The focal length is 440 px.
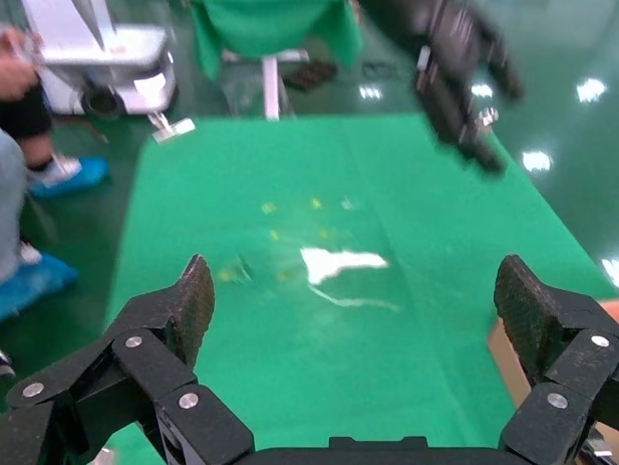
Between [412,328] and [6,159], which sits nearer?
[412,328]

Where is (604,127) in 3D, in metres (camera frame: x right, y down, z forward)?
(1.432, -0.511, 2.066)

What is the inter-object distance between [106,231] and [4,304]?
49.8 centimetres

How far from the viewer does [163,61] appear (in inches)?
82.60

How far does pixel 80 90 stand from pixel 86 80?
0.059 metres

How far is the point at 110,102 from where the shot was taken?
204.3 cm

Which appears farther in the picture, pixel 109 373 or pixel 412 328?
pixel 412 328

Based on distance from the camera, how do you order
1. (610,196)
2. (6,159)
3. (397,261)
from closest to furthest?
(397,261), (6,159), (610,196)

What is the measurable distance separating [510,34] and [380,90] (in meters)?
1.237

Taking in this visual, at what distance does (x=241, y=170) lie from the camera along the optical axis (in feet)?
2.174

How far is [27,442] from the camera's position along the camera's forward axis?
0.076 m

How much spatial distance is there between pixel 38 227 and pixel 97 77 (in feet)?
2.578

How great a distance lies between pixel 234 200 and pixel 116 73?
1686 millimetres

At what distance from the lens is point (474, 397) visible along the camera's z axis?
16.41 inches

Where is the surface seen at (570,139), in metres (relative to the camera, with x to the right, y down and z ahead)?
(1.210, -0.432, 1.983)

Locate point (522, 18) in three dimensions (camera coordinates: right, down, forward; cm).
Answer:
(151.3, -151.8, 306.0)

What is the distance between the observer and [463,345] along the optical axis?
1.500 ft

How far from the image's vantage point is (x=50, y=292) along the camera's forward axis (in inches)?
53.70

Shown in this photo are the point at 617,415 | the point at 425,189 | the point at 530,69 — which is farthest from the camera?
the point at 530,69

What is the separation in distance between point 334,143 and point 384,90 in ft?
5.798

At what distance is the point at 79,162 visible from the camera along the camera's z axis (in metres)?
1.738

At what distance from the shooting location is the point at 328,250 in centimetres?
54.9

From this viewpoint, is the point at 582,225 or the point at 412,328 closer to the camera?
the point at 412,328
